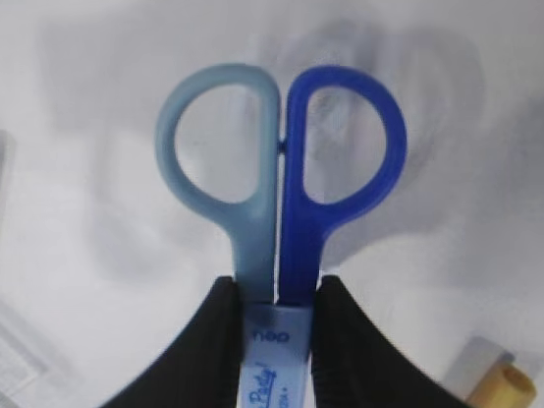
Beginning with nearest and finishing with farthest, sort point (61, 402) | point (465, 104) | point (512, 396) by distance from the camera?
point (465, 104) < point (512, 396) < point (61, 402)

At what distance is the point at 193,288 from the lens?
150mm

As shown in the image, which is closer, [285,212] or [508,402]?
[285,212]

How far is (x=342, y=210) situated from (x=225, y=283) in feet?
0.105

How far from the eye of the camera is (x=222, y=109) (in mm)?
126

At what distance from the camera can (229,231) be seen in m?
0.108

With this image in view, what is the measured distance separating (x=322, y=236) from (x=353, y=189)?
2.8cm

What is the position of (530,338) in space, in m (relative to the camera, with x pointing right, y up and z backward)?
(0.077, -0.040, -0.144)

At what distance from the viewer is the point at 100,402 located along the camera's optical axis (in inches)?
6.75

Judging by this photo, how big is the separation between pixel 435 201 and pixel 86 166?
0.097m

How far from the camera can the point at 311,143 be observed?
0.127 m

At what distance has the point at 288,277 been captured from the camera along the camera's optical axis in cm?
11.1

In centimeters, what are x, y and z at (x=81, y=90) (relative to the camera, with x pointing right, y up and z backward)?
(-5.0, 3.0, -12.8)

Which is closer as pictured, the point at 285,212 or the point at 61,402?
the point at 285,212

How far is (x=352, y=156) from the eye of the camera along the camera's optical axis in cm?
12.8

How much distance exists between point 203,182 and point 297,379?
57 millimetres

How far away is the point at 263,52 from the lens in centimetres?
11.9

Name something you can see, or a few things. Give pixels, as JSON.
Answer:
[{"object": "blue scissors", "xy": [279, 168]}]
